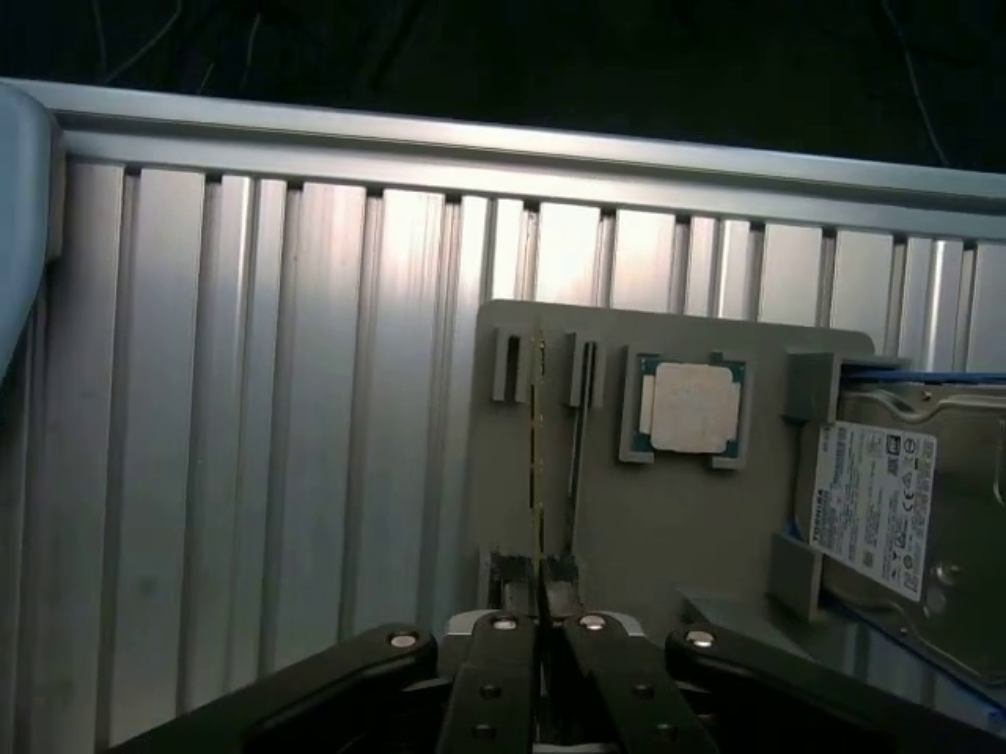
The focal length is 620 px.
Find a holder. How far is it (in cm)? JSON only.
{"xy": [659, 534], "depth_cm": 31.4}
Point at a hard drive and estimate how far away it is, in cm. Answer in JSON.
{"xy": [877, 505], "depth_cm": 24.9}
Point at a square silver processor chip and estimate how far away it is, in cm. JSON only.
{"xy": [693, 409], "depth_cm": 30.0}
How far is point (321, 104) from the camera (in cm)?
110.5
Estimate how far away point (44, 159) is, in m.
0.27
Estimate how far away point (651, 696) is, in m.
0.08
